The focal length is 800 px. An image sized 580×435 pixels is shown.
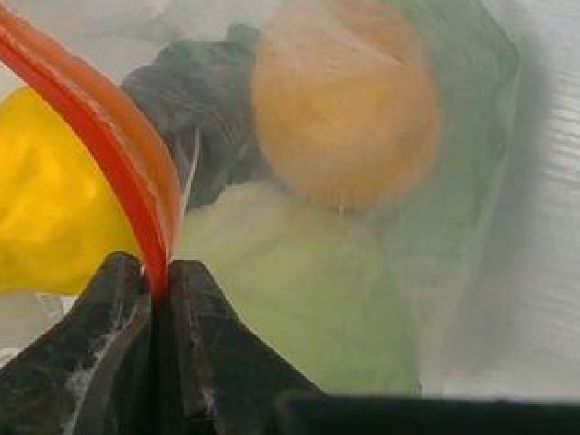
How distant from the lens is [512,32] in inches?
14.11

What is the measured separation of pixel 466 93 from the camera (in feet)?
1.149

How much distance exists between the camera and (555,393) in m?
0.349

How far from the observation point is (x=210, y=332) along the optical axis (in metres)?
0.103

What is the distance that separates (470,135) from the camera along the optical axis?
349mm

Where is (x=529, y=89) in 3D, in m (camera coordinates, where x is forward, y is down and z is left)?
(0.355, -0.055, -0.100)

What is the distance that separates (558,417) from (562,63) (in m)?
0.338

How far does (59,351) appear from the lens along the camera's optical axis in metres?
0.094

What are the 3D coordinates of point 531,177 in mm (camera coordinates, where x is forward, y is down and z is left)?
(354, -17, -100)

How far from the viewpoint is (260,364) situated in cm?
9.4

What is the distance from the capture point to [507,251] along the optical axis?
0.358 meters

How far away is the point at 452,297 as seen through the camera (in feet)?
1.189

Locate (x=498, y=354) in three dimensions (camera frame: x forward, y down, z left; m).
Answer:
(0.358, 0.058, -0.086)
